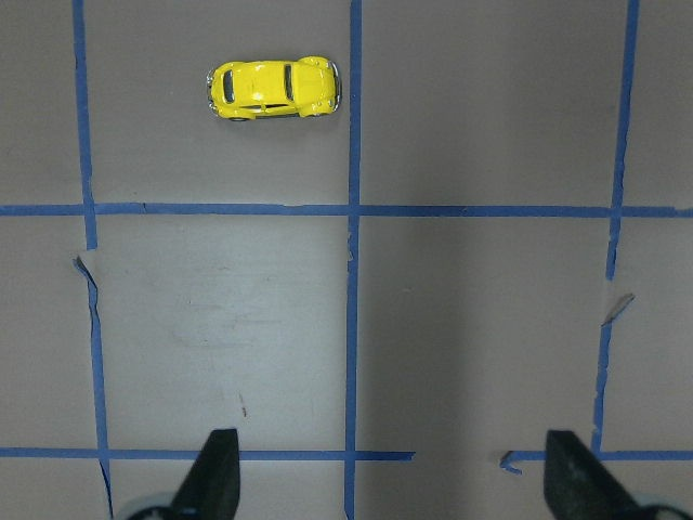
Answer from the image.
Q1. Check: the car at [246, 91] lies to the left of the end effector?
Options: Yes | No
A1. Yes

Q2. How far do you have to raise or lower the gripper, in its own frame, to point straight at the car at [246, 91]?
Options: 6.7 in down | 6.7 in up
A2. 6.7 in up

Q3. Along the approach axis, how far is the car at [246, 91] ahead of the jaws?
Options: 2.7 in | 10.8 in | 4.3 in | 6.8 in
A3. 10.8 in

